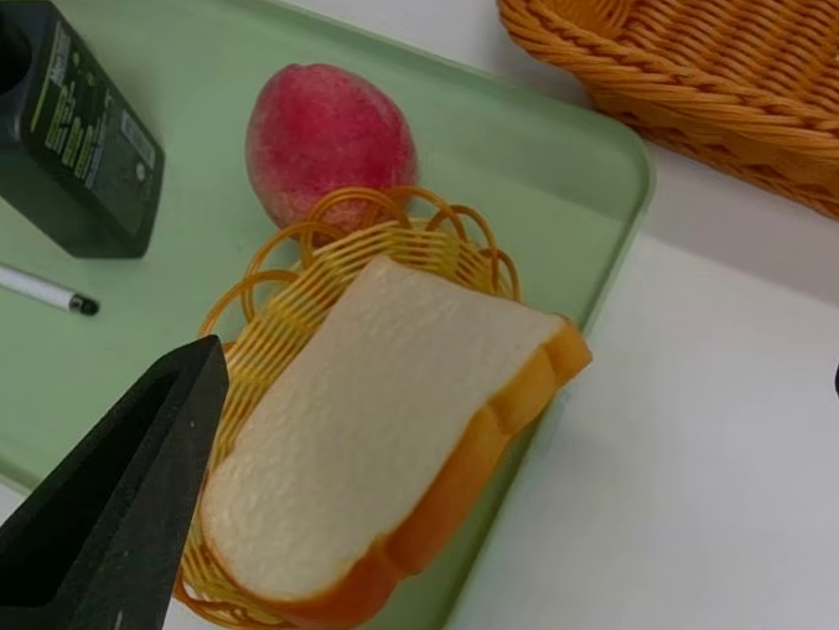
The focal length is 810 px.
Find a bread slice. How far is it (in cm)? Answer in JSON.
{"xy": [434, 363], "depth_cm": 27.6}
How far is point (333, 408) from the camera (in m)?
0.289
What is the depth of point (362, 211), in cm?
32.8
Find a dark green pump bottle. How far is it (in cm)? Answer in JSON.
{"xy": [37, 122], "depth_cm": 29.5}
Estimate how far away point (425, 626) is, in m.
0.322
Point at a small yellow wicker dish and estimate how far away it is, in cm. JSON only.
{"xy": [439, 243], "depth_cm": 33.1}
